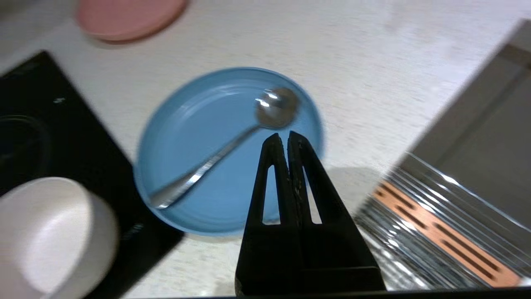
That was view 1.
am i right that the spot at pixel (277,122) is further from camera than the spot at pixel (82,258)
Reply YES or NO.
YES
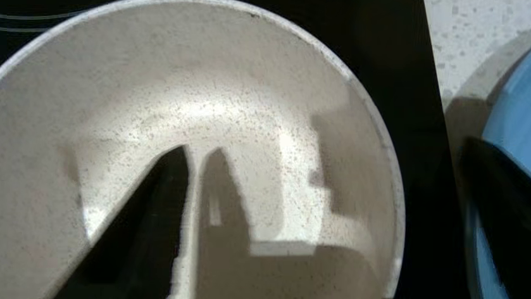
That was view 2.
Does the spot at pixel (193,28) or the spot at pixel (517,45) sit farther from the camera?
The spot at pixel (517,45) is farther.
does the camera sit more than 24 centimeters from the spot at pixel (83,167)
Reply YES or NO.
NO
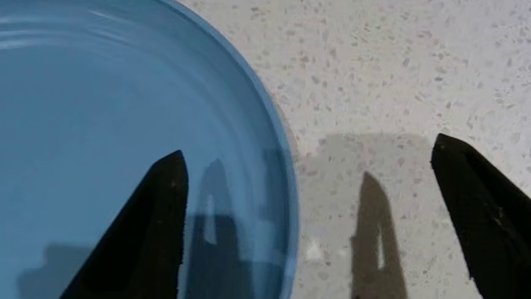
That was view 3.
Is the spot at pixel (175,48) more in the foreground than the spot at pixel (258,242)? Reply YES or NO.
NO
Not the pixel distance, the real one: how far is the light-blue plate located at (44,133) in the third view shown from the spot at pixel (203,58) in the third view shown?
approx 7.2 centimeters
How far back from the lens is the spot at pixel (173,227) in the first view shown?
Around 25.4 centimeters.
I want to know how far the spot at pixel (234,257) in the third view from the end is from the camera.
25.6 centimeters or so.
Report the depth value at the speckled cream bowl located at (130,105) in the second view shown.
About 15.5 centimeters.
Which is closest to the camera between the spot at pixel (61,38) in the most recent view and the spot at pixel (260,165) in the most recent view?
Closer: the spot at pixel (260,165) in the most recent view
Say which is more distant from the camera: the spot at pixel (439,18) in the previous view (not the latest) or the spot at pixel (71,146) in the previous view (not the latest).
The spot at pixel (439,18) in the previous view (not the latest) is farther.
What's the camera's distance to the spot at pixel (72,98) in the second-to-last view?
That's 14.4 centimeters.
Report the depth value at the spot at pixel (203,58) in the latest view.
17.4 centimeters or so.
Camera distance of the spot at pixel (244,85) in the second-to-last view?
Depth: 15.1 centimeters.
